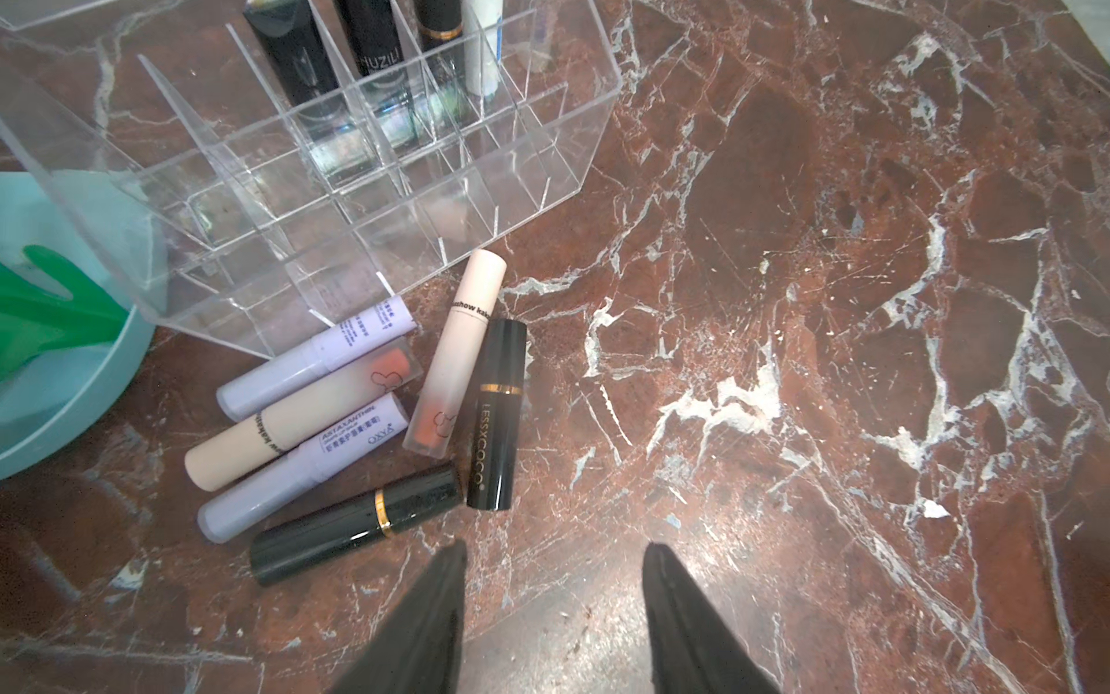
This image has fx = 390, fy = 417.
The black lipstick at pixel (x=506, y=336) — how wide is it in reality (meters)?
Close to 0.019 m.
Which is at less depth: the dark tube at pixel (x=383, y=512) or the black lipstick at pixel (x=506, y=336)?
The dark tube, by the look of it.
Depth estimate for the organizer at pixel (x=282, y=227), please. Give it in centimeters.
Roughly 18.7 cm from the viewpoint.
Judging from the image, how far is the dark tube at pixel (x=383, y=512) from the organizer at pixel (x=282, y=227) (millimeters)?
Roughly 135 mm.
